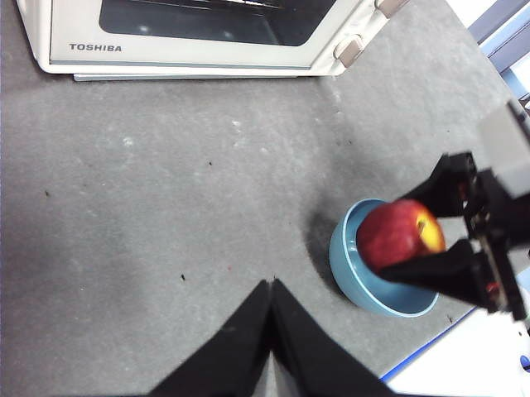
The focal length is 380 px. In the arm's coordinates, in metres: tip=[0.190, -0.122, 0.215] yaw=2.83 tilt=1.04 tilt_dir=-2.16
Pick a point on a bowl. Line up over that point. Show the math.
Bowl: at (415, 302)
Going straight down, the gripper lands at: (153, 387)
Offset right in the image ≈ 0.230 m
Offset up in the image ≈ 0.086 m
Image right, in the arm's axes = (cos(yaw), sin(yaw)) = (cos(2.83), sin(2.83)) = (-0.952, 0.307)
Image up, in the arm's axes = (-sin(yaw), cos(yaw)) = (-0.307, -0.952)
Move = offset right × image right + offset up × image up = 0.230 × (-0.952, 0.307) + 0.086 × (-0.307, -0.952) = (-0.245, -0.011) m
Goal = tip + move = (0.190, -0.122) + (-0.245, -0.011) = (-0.055, -0.133) m
Length of the move = √((-0.245)² + (-0.011)²) = 0.245 m
Lined up before the move (within 0.02 m)? 0.245 ≥ 0.02, so no
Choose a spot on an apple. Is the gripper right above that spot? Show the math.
Apple: at (400, 231)
Going straight down, the gripper lands at: (153, 387)
Offset right in the image ≈ 0.173 m
Offset up in the image ≈ 0.122 m
Image right, in the arm's axes = (cos(yaw), sin(yaw)) = (cos(2.83), sin(2.83)) = (-0.952, 0.307)
Image up, in the arm's axes = (-sin(yaw), cos(yaw)) = (-0.307, -0.952)
Move = offset right × image right + offset up × image up = 0.173 × (-0.952, 0.307) + 0.122 × (-0.307, -0.952) = (-0.202, -0.063) m
Goal = tip + move = (0.190, -0.122) + (-0.202, -0.063) = (-0.012, -0.185) m
Length of the move = √((-0.202)² + (-0.063)²) = 0.212 m
Lined up (within 0.02 m)? 0.212 ≥ 0.02, so no
